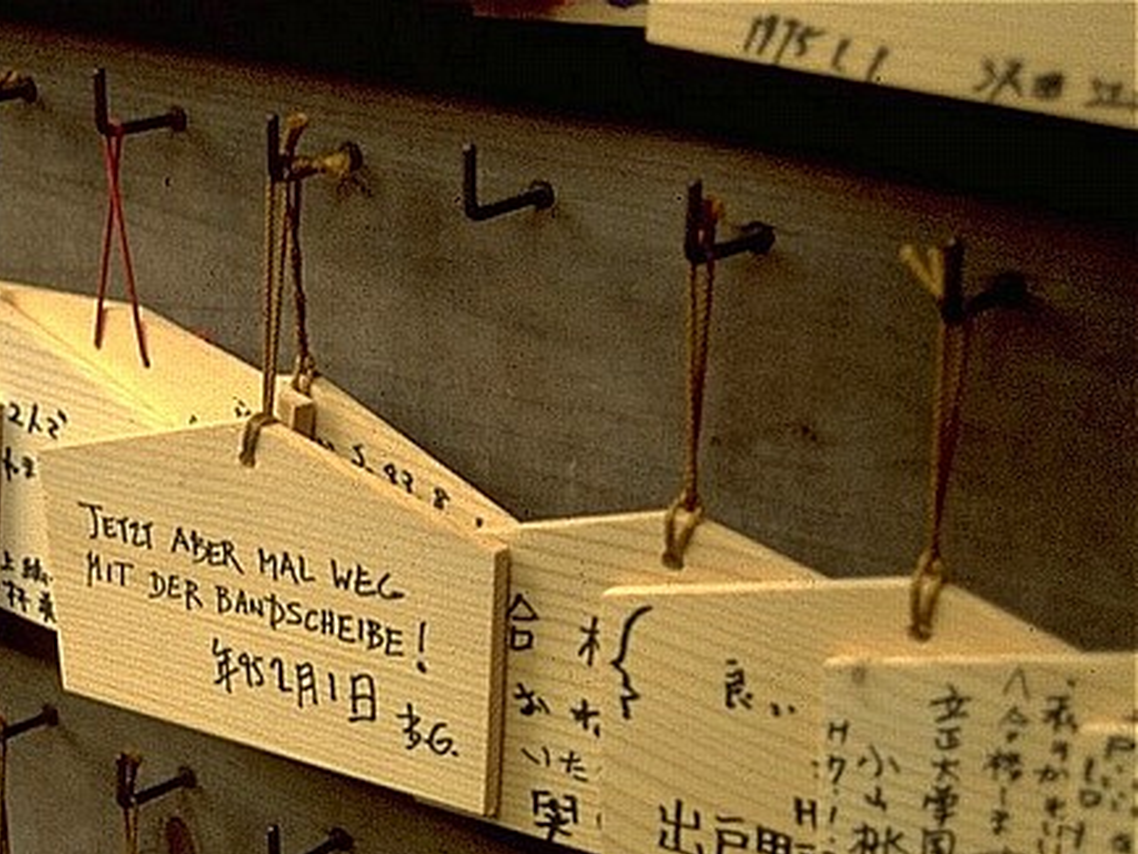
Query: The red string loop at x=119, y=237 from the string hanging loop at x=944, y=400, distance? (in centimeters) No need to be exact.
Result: About 26 cm, straight-line.
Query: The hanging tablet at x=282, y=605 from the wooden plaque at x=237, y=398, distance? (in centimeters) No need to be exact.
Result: About 6 cm, straight-line.
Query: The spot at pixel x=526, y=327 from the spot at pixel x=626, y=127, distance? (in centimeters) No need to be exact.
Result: About 6 cm, straight-line.
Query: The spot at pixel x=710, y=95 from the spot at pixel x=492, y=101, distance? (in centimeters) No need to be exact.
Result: About 7 cm, straight-line.
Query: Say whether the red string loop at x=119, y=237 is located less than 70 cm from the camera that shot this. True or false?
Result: false
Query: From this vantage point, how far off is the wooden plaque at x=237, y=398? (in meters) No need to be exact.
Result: It's about 1.02 m away.
